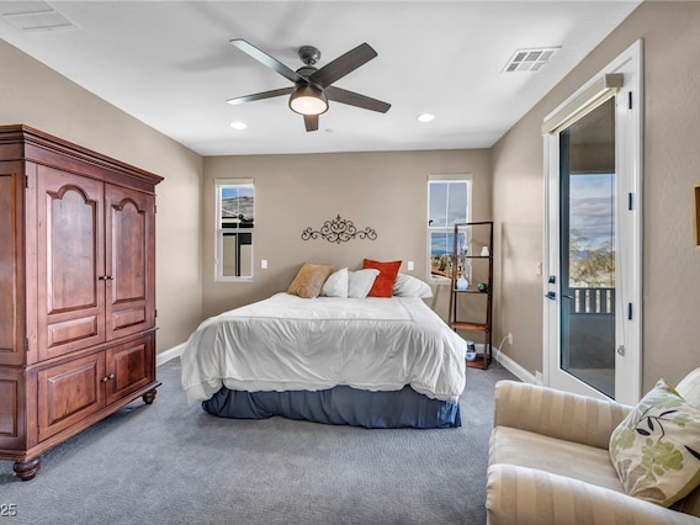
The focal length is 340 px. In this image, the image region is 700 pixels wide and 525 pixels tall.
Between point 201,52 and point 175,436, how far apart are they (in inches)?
107

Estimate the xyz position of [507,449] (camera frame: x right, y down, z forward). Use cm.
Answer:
(64, 76, 140)

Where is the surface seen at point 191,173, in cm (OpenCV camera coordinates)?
(-214, -120, 453)

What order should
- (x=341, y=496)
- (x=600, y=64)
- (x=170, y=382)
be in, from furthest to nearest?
(x=170, y=382), (x=600, y=64), (x=341, y=496)

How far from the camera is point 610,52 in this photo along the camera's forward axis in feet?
7.28

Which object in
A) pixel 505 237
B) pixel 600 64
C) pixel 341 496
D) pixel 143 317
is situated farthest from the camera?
pixel 505 237

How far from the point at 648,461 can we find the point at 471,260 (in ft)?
11.8

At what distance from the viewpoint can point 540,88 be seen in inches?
116

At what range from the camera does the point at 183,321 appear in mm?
4335

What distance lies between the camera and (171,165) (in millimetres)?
4088

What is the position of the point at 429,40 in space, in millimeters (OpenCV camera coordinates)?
(526, -1479, 2276)

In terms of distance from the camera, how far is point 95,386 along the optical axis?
227 cm

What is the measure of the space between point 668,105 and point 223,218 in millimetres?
4649

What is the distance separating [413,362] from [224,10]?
2.53 meters

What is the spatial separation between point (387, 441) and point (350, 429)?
296mm

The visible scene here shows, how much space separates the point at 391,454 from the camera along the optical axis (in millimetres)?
2160

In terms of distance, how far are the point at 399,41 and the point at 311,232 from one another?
9.09 ft

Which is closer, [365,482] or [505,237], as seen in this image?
[365,482]

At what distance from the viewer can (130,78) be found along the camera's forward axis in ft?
8.86

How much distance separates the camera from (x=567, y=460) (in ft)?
4.42

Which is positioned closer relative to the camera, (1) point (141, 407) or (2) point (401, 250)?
(1) point (141, 407)

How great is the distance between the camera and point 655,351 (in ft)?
6.10

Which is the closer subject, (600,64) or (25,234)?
(25,234)
